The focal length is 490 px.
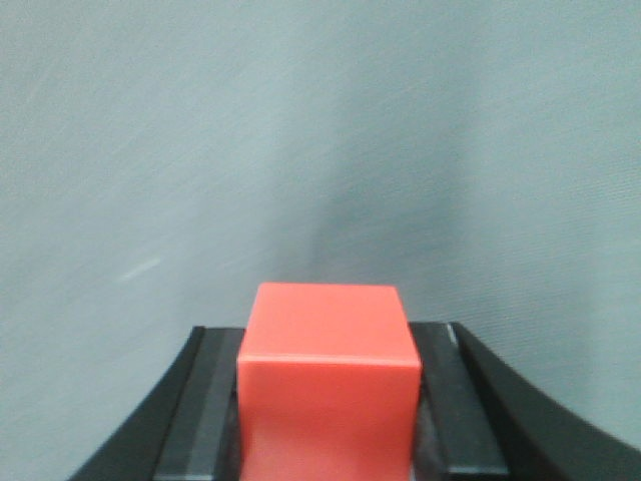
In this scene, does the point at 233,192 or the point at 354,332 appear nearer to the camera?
the point at 354,332

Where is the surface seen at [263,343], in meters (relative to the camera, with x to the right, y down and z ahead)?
(-0.011, 0.022, 0.093)

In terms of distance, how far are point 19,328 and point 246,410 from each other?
17.9cm

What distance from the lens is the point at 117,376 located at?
217mm

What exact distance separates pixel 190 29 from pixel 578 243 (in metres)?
0.21

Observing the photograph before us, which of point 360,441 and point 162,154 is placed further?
point 162,154

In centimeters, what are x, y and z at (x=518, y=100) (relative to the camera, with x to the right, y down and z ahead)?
(9.2, -5.7, 23.1)

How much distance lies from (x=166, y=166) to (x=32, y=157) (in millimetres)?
65

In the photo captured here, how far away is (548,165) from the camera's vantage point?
0.23 meters

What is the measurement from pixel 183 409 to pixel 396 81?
0.19m

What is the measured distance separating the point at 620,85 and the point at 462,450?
0.22m

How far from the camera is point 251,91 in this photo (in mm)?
242

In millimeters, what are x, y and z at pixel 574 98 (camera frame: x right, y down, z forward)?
(117, -58, 230)

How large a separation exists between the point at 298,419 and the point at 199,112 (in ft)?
0.60

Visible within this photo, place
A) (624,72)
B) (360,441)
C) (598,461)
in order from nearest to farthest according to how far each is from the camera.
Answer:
(598,461), (360,441), (624,72)

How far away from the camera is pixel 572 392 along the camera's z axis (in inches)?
8.11

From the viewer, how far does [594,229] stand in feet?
0.72

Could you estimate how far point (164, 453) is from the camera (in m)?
0.07

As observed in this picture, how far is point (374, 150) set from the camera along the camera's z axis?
0.23 metres

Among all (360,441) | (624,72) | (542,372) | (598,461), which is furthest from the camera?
(624,72)

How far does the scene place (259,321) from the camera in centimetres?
10.1

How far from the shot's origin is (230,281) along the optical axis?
224mm

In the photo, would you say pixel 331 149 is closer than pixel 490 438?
No
